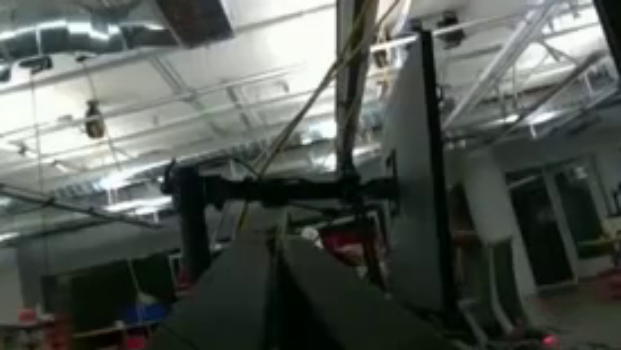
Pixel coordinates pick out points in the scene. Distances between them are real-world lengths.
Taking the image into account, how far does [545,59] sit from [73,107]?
330.9 centimetres

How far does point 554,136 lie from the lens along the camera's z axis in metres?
5.245

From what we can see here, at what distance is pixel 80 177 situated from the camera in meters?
5.268

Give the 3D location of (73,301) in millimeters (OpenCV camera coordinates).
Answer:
(-1615, 861, 4832)

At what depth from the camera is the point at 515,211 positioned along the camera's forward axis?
506.1 cm

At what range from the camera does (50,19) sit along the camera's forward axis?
144.62 inches

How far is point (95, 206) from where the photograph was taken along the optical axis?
205.26 inches

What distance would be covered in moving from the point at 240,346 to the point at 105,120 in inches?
209.00

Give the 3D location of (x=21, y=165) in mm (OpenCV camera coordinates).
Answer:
(-2113, -61, 5103)

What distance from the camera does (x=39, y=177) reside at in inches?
203.23

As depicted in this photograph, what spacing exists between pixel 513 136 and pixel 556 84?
454 millimetres

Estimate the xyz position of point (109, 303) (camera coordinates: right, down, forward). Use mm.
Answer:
(-1373, 875, 4871)

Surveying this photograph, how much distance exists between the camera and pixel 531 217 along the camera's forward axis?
5.054 m

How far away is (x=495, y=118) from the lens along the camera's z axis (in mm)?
5239

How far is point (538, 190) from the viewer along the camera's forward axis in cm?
511.7
